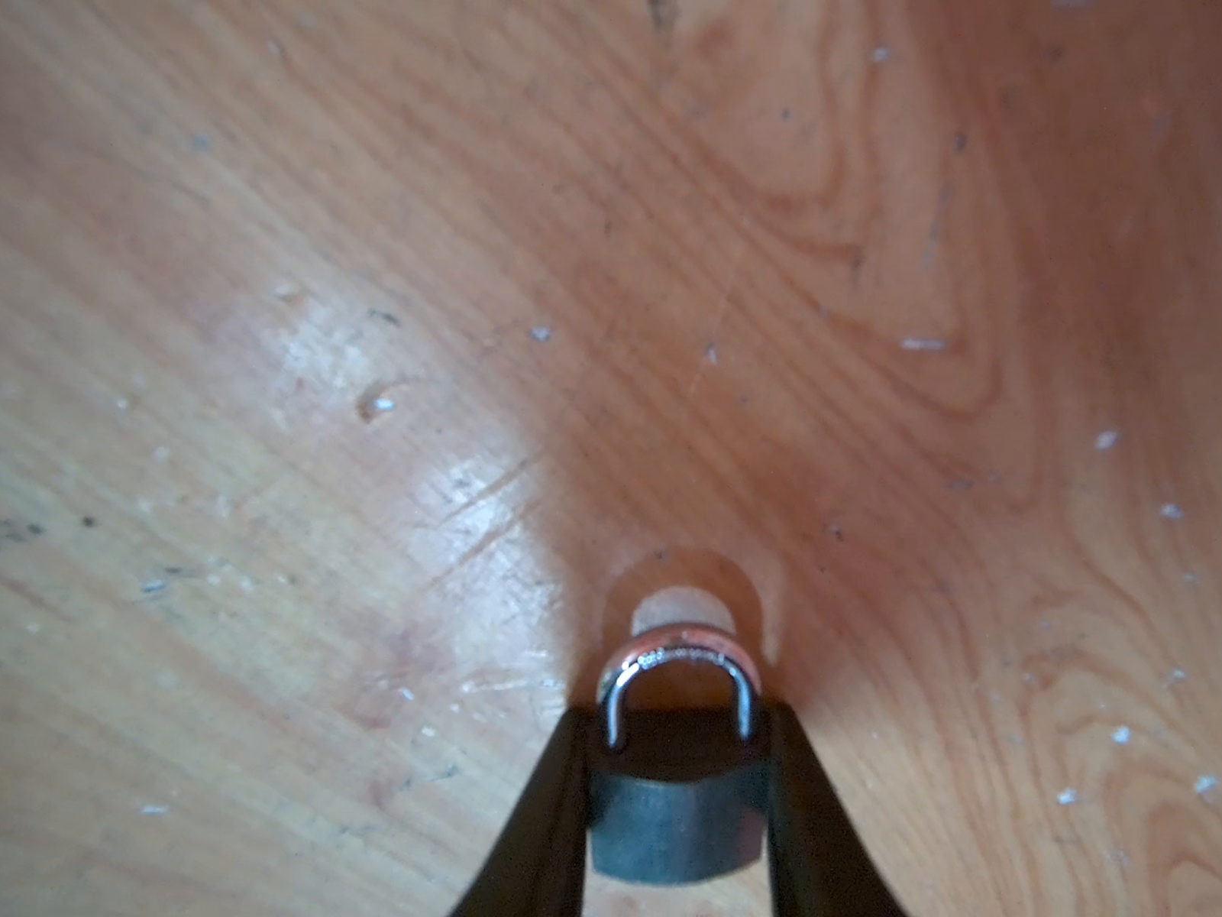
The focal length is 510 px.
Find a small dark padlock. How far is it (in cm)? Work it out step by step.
Pixel: (677, 766)
Edge pixels: (589, 754), (767, 754)
Size in the image = 767 - 589 = 178 px
Real size: about 2.7 cm
Depth = focal length * real size / size in the image = 510 * 2.7 / 178 = 7.7 cm
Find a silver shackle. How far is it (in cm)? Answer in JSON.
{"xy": [677, 641], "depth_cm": 8.3}
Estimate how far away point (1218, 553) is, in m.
0.085
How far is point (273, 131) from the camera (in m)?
0.059
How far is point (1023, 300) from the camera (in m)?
0.069
